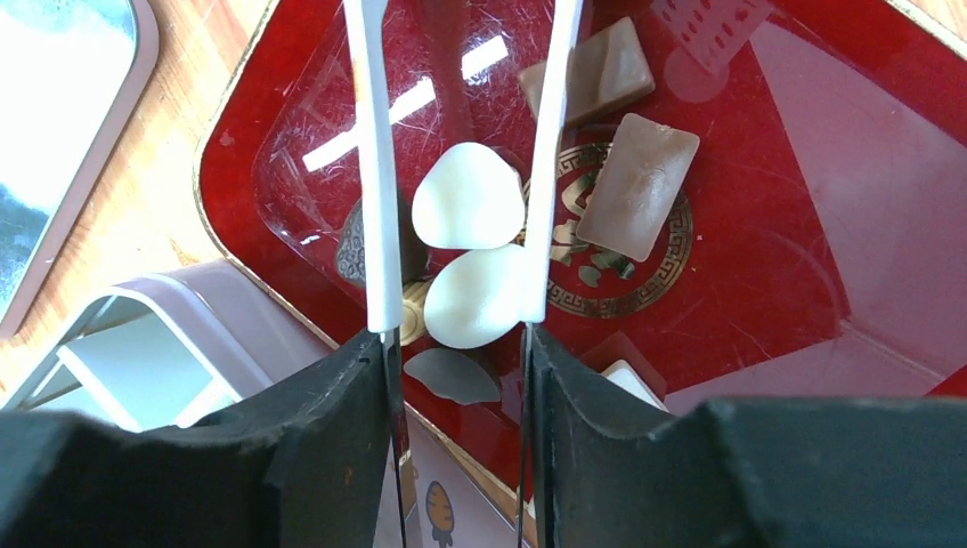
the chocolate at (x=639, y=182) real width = 2.1 centimetres
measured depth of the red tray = 14.4 centimetres
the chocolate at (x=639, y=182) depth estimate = 13.3 centimetres
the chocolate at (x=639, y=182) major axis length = 3.5 centimetres
